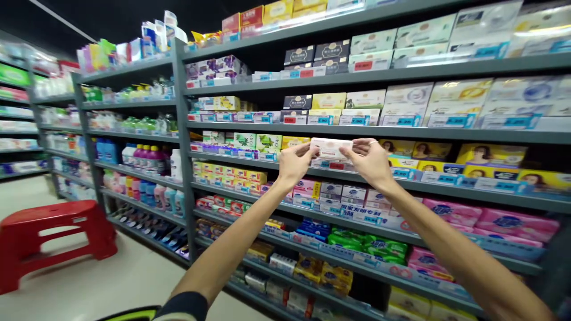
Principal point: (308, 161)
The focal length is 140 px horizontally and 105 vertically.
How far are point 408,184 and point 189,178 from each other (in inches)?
35.79

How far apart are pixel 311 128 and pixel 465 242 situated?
0.44 meters

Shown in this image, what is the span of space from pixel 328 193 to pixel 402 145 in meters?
0.30

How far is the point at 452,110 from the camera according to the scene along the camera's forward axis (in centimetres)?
31.6

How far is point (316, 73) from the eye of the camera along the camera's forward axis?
0.40 m

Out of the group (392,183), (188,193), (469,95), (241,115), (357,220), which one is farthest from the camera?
(188,193)

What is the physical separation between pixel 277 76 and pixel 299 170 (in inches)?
16.16

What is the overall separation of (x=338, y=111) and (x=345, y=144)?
157 millimetres

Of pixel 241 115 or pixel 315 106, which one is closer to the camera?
pixel 315 106

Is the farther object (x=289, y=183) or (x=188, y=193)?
(x=188, y=193)

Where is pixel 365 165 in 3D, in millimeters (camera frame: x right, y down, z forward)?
(116, 12, 283)

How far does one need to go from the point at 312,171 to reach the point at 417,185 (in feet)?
0.95

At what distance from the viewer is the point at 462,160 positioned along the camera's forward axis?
0.35 m

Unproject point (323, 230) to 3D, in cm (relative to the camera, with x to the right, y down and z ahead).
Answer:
(6.0, 36.3, 54.7)

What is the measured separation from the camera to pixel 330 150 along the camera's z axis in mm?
335

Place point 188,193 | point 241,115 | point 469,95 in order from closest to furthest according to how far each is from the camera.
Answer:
1. point 469,95
2. point 241,115
3. point 188,193

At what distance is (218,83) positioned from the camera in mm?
521

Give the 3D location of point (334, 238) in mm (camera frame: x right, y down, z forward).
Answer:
(92, 368, 498)

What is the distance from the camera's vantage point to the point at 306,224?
1.841 feet

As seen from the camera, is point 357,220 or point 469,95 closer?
point 469,95

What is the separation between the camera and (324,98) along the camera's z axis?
0.41 metres

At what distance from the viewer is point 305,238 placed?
513 mm

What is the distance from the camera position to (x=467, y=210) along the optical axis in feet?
1.15
